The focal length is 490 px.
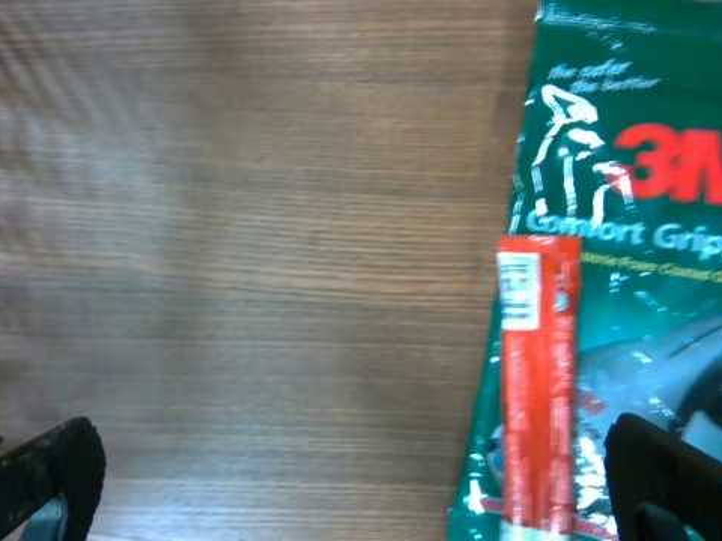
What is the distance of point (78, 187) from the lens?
0.229 meters

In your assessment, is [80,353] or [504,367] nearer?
[504,367]

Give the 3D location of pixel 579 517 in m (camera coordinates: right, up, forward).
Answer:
(0.093, -0.105, 0.205)

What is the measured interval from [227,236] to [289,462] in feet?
0.359

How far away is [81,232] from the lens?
0.229 m

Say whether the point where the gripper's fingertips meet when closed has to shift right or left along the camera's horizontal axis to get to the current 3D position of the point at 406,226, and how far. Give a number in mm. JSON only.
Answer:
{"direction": "right", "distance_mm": 23}

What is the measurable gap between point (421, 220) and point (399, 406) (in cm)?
8.7

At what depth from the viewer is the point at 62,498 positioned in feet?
0.260

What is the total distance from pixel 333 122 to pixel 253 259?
2.89 inches

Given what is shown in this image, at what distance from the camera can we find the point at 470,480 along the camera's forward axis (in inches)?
8.63

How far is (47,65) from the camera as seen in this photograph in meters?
0.229

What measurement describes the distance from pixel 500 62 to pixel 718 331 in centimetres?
14.5

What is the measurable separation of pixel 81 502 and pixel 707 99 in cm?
24.2

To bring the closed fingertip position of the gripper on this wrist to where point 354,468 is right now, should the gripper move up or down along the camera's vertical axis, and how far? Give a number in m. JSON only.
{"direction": "down", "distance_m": 0.058}

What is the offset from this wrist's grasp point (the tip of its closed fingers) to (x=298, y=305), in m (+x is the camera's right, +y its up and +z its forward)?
(-0.027, 0.018, 0.132)

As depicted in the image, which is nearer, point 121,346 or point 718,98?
point 718,98

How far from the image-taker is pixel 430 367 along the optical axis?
8.88 inches

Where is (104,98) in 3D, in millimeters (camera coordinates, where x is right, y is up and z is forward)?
(-121, 81, 229)

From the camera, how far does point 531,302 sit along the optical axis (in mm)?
204

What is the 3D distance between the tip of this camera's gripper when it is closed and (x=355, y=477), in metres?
0.146

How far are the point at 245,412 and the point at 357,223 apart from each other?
0.103 m

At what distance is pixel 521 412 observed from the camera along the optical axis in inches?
8.08

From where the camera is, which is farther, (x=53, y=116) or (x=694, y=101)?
(x=53, y=116)

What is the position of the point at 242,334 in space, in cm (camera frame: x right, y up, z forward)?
(-5.5, -3.0, 22.8)

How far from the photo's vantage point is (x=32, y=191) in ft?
0.754
